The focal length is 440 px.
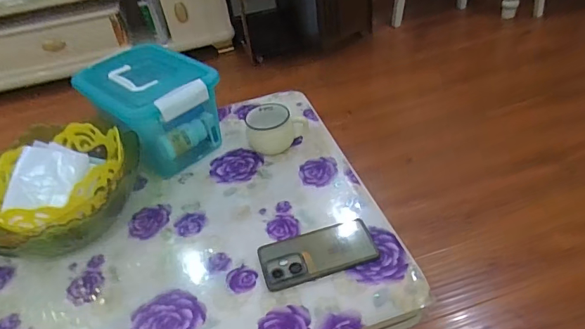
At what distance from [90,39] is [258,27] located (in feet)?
2.69

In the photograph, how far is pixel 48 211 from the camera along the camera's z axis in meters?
0.61

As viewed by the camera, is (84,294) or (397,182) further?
(397,182)

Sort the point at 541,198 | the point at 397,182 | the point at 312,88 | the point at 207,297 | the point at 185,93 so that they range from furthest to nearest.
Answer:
1. the point at 312,88
2. the point at 397,182
3. the point at 541,198
4. the point at 185,93
5. the point at 207,297

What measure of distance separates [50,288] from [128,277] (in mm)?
109

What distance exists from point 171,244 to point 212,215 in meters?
0.08

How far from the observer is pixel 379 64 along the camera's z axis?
2172 millimetres

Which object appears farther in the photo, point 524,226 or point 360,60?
point 360,60

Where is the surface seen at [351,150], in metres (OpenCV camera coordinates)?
(0.226, -0.052, 1.695)

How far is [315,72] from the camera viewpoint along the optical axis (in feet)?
6.89

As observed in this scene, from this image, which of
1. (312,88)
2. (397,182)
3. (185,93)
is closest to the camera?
(185,93)

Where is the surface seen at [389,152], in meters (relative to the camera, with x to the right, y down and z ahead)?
(0.354, -0.045, 1.618)

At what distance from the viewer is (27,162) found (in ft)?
2.17

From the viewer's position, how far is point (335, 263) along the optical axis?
2.000ft

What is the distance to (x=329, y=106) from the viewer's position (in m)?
1.94

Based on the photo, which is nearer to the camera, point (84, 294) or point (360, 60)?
point (84, 294)

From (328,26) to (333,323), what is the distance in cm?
169.3

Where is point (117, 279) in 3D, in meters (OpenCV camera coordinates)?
(-0.252, 0.165, 0.639)

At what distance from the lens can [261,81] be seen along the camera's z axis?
2.25 meters

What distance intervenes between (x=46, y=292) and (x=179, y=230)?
0.20 m

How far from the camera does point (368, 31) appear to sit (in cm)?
226.9

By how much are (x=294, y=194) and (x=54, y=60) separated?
6.350 ft

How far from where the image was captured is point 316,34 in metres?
2.05
